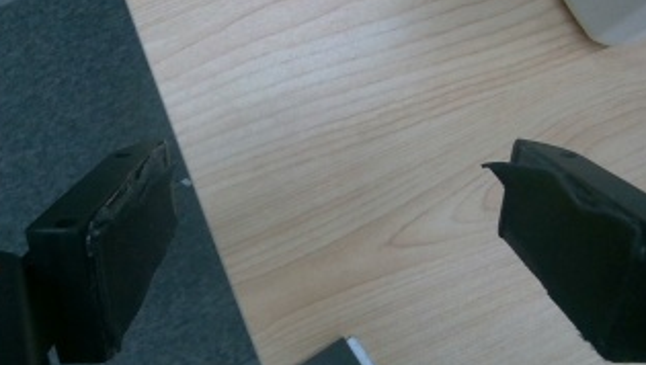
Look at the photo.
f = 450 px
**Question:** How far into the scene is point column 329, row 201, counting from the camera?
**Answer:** 0.204 m

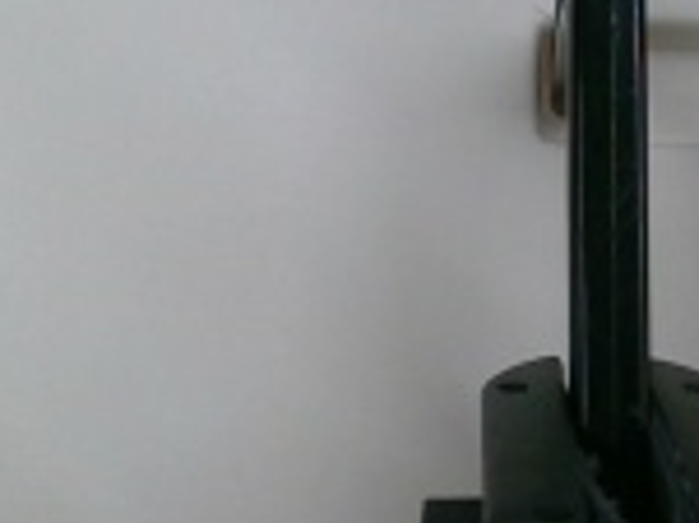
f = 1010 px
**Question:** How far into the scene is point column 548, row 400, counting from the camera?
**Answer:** 0.105 m

